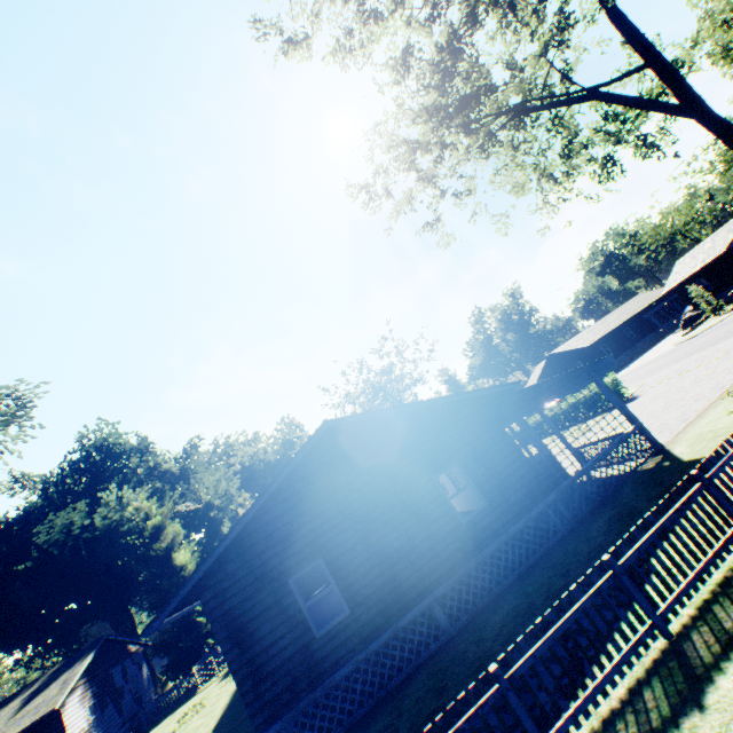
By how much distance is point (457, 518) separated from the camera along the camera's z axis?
36.3 ft

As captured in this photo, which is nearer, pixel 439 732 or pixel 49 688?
pixel 439 732

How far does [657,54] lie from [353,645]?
67.3 ft

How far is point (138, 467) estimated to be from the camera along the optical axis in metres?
47.2

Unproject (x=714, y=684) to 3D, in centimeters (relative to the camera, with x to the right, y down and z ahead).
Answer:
(427, 390, 450)

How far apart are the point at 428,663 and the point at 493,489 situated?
4912 mm

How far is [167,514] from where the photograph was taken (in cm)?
3397

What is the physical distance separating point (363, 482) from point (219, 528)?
43.8 m

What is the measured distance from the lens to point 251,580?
9.86 metres

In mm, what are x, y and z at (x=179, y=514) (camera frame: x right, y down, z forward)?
(-22242, 17617, 43531)

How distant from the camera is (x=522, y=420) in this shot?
13164 mm

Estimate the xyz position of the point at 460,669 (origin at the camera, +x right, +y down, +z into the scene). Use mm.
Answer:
(2103, 6742, 8156)

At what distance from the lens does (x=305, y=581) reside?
2717 cm

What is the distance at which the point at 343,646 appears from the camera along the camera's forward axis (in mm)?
9477

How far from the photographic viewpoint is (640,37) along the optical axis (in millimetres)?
12234

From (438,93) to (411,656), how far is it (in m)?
17.6

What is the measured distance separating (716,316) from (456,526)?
1537 inches

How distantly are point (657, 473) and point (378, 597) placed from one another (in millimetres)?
9035

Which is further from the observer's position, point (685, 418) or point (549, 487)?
point (685, 418)

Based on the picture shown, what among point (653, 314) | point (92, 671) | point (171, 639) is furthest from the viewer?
point (653, 314)

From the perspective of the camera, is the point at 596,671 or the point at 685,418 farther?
the point at 685,418

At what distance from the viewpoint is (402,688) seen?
895 centimetres

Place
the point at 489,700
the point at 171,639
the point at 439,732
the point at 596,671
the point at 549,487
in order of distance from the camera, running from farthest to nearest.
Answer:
the point at 171,639 → the point at 549,487 → the point at 439,732 → the point at 596,671 → the point at 489,700
